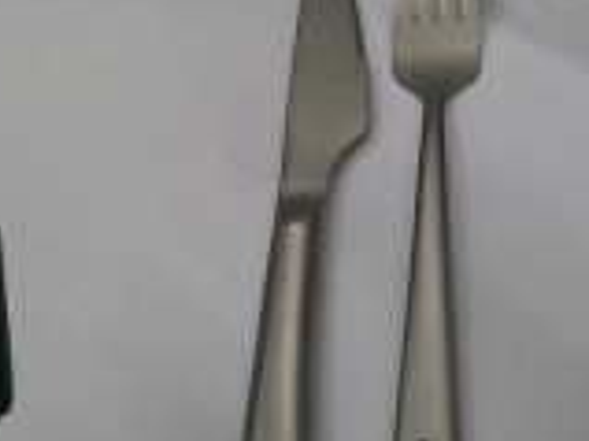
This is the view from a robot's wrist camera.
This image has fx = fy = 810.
I want the one farther from the camera, the point at (287, 428) or the knife at (301, 250).
[A] the knife at (301, 250)
[B] the point at (287, 428)

[A]

Compute the depth of the point at (1, 168) in camera coordinates.
[A] 0.13 meters
[B] 0.21 meters

[B]

I'd like the distance from the camera to the point at (146, 405).
[A] 0.69 meters
[B] 0.16 meters
[C] 0.08 meters
[D] 0.33 meters

[B]

The point at (405, 87) is how far from the camera?
[A] 0.53 meters
[B] 0.33 meters
[C] 0.21 meters

[C]

Give the depth of the point at (576, 157) relative to the camera.
[A] 0.18 meters
[B] 0.10 meters
[C] 0.06 meters

[A]

What is the depth value of the point at (464, 164)?
[A] 0.19 meters
[B] 0.31 meters

[A]

